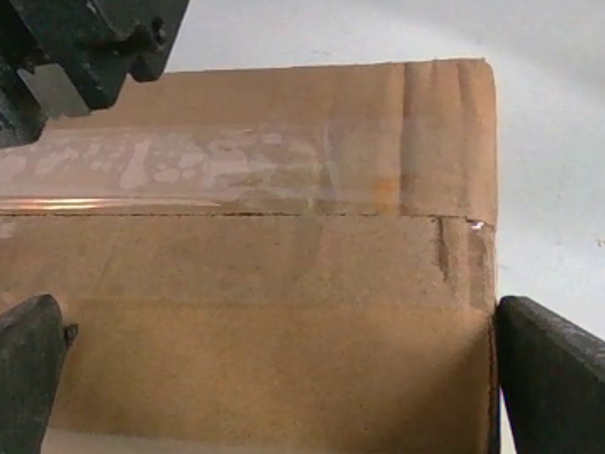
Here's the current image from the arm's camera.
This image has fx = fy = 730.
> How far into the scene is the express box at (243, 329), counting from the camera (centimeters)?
roughly 14.3 cm
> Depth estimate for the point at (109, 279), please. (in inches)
roughly 6.1 in
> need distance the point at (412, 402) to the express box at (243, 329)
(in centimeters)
roughly 3.5 cm
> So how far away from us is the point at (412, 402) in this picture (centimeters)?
roughly 13.1 cm
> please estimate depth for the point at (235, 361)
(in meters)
roughly 0.140 m
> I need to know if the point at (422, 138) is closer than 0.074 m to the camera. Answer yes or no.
no
